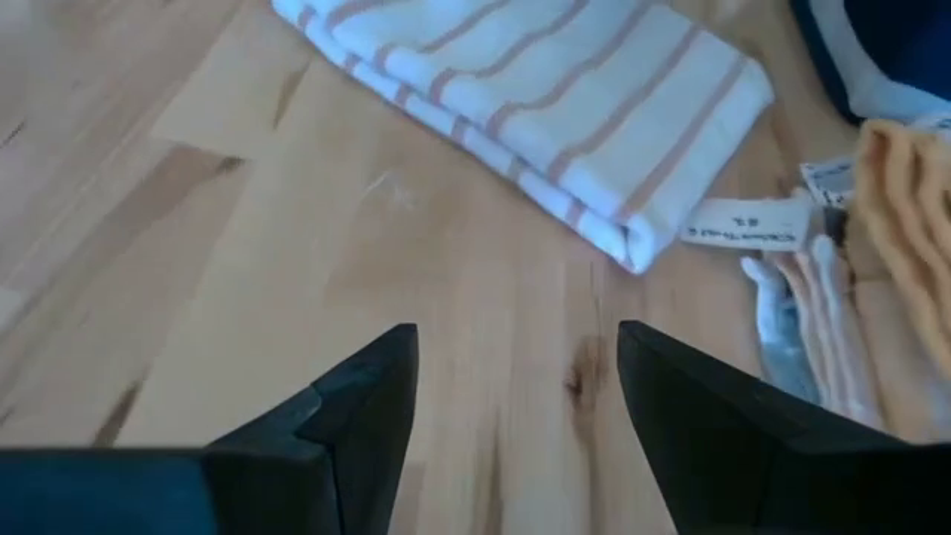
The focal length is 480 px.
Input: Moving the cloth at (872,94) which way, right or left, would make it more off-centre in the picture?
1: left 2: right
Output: 2
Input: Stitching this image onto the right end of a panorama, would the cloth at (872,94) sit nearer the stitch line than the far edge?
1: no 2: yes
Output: 1
